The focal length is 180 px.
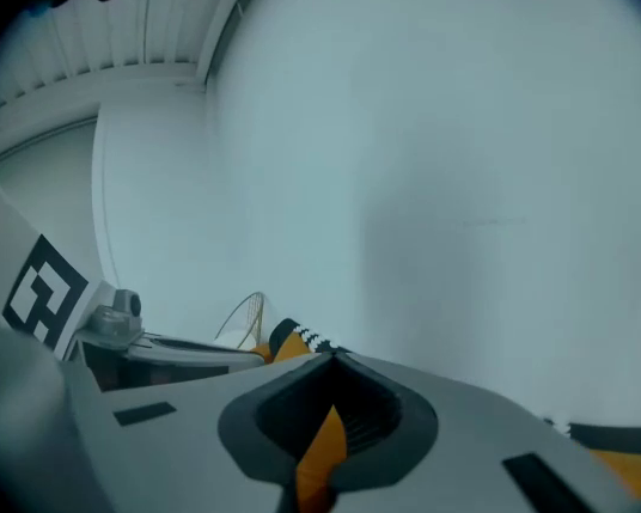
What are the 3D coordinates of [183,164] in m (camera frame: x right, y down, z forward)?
(-1.157, -0.766, 1.257)

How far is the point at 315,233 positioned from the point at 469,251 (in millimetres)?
425

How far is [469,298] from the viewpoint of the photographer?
0.254m

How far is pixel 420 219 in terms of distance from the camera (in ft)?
1.013

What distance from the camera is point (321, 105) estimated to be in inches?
17.47

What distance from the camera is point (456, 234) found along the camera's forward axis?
0.260 m

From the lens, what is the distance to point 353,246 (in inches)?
17.93

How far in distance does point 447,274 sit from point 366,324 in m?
0.264

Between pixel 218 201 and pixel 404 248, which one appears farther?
pixel 218 201

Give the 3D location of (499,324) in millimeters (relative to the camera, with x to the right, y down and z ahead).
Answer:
(306, 118, 213)

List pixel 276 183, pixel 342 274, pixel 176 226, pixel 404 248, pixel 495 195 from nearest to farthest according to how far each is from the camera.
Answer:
pixel 495 195 → pixel 404 248 → pixel 342 274 → pixel 276 183 → pixel 176 226

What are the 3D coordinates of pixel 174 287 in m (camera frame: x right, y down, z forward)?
(-1.136, 0.228, 1.205)

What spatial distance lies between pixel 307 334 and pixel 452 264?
1.899 feet

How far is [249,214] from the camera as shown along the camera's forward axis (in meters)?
0.985

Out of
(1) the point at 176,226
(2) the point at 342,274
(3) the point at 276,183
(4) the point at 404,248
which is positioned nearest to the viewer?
(4) the point at 404,248

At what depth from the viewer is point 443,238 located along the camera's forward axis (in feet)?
0.915

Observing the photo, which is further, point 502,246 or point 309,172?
point 309,172

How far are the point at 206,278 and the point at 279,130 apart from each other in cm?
123.5

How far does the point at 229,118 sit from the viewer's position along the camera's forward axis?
1.014 meters

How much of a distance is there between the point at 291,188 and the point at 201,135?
4.768 feet

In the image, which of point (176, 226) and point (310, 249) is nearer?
point (310, 249)

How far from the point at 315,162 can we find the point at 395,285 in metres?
0.414

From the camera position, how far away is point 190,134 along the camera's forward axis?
4.157 feet
